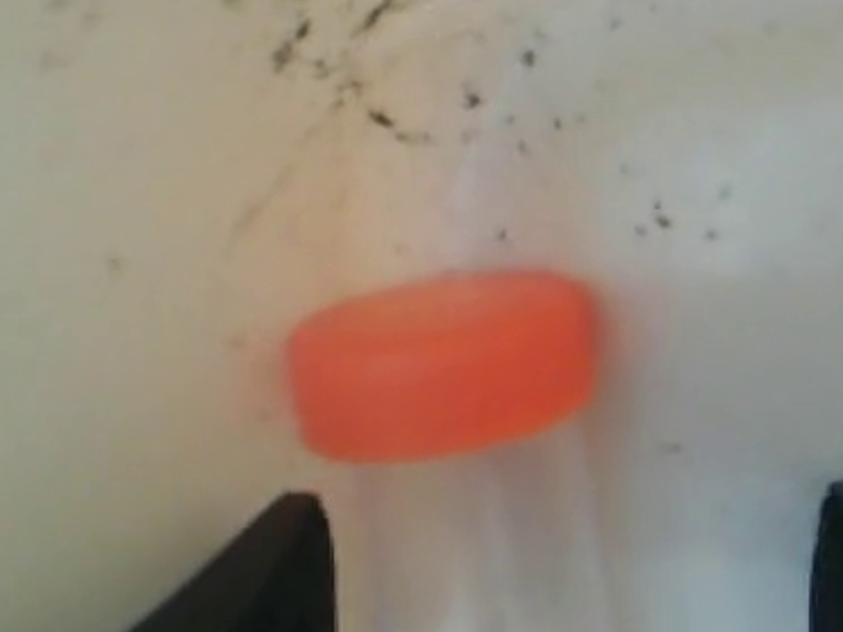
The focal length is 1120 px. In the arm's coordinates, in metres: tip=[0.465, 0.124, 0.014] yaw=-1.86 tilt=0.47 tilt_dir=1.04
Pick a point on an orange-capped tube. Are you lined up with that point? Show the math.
Orange-capped tube: pixel (441, 364)
Spot straight below the gripper: (598, 540)
Offset right in the image ≈ -0.008 m
Offset up in the image ≈ 0.025 m
Image right, in the arm's axes = (cos(yaw), sin(yaw)) = (cos(-1.86), sin(-1.86)) = (-0.285, -0.958)
Image up, in the arm's axes = (-sin(yaw), cos(yaw)) = (0.958, -0.285)
Move = offset right × image right + offset up × image up = -0.008 × (-0.285, -0.958) + 0.025 × (0.958, -0.285) = (0.026, 0.001) m
Target = tip + move = (0.465, 0.124) + (0.026, 0.001) = (0.491, 0.125) m
Distance to move = √(0.026² + 0.001²) = 0.026 m
Lined up (within 0.02 m)? 0.026 ≥ 0.02, so no
